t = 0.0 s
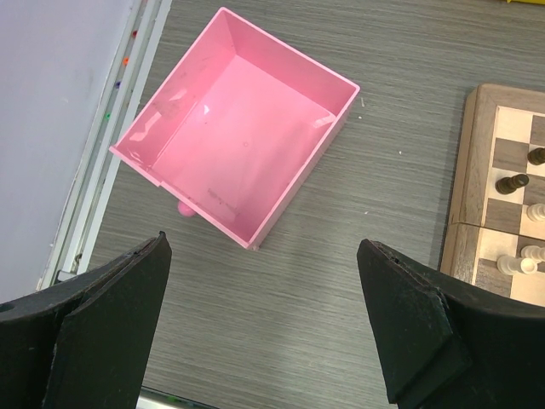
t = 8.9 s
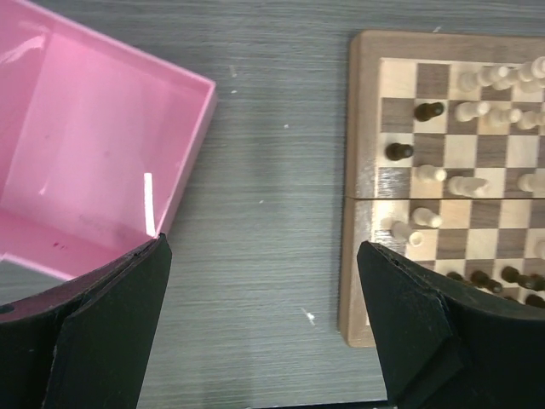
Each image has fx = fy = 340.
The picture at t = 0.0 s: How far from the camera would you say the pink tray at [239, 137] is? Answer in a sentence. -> The pink tray at [239, 137] has a depth from the camera of 0.354 meters.
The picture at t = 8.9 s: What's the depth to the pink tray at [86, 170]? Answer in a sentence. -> The pink tray at [86, 170] is at a depth of 0.290 meters.
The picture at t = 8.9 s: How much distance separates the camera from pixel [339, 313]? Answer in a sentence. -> The picture puts pixel [339, 313] at a depth of 0.332 meters.
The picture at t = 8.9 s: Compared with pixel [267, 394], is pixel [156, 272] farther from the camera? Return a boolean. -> False
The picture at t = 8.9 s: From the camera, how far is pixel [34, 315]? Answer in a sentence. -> The estimated depth of pixel [34, 315] from the camera is 0.064 meters.
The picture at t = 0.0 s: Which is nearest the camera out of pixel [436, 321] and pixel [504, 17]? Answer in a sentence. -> In the comparison between pixel [436, 321] and pixel [504, 17], the closer to the camera is pixel [436, 321].
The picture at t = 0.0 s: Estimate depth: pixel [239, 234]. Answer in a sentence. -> Pixel [239, 234] has a depth from the camera of 0.335 meters.
